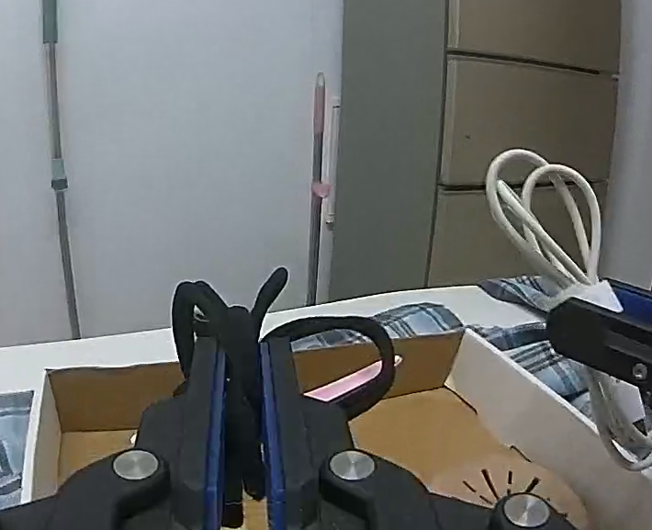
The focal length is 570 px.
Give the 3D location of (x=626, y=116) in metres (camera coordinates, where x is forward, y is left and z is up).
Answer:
(1.412, -0.874, 0.393)

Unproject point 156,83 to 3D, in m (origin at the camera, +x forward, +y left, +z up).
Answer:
(1.212, 0.386, 0.418)

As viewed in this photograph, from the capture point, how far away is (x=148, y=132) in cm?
124.3

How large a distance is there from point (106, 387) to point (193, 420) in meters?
0.185

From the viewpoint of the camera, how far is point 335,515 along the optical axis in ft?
0.262

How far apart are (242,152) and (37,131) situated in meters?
0.501

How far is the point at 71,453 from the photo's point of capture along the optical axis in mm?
243

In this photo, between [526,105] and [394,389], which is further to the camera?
[526,105]

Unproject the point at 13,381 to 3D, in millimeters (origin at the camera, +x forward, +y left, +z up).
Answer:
(306, 190, -77)

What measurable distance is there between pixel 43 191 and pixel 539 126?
1109 millimetres

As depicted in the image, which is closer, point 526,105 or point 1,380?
point 1,380

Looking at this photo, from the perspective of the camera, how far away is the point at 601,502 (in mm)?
228

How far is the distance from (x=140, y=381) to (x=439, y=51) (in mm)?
920

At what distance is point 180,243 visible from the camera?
136.4cm

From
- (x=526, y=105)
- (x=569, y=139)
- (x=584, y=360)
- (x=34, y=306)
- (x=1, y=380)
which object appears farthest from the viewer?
(x=34, y=306)

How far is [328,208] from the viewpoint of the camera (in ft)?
5.007

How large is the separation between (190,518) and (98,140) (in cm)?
126.7

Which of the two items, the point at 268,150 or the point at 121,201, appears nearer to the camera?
the point at 121,201

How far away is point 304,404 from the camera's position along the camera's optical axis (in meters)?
0.104

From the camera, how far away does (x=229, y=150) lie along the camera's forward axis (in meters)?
1.341

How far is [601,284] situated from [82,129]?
4.019 feet

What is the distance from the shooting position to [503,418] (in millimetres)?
298

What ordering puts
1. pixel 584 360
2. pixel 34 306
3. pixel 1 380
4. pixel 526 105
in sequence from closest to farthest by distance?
pixel 584 360
pixel 1 380
pixel 526 105
pixel 34 306
